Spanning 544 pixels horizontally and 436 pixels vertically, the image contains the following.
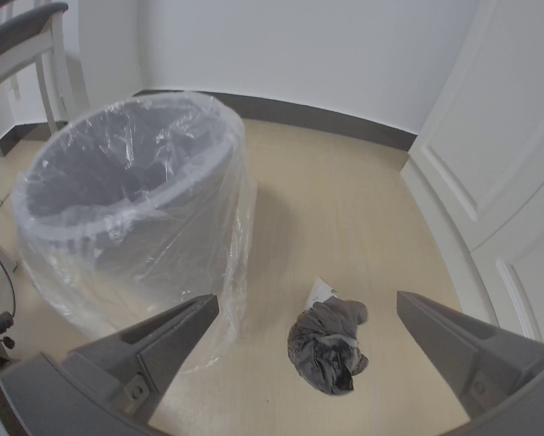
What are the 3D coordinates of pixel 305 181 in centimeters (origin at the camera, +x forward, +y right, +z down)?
(51.0, 8.9, -9.8)

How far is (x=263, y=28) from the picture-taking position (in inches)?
18.06

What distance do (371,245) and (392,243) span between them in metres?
0.062

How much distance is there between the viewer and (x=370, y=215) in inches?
17.80

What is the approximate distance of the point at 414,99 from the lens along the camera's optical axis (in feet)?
1.768

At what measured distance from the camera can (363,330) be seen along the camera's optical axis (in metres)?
0.282

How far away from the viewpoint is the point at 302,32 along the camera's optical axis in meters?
0.453

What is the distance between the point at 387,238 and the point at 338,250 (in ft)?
0.460

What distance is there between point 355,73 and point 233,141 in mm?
660

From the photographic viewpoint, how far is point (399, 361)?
24.3cm

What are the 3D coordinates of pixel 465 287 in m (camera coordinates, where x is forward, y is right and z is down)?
(0.284, 0.420, 0.170)

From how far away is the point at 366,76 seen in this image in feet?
1.722

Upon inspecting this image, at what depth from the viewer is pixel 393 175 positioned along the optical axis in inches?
22.86

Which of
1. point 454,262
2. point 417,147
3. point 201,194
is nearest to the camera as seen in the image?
point 201,194

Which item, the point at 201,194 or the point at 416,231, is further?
the point at 416,231

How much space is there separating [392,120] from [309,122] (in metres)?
0.352

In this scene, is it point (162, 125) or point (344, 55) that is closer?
point (162, 125)

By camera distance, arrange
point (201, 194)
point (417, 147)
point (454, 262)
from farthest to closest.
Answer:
point (417, 147) > point (454, 262) > point (201, 194)

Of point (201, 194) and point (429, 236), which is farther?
point (429, 236)

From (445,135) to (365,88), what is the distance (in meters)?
0.353

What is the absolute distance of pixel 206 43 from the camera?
20.08 inches

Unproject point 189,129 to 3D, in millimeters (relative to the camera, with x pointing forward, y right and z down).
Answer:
(224, -108, -109)

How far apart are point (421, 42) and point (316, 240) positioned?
77.0cm
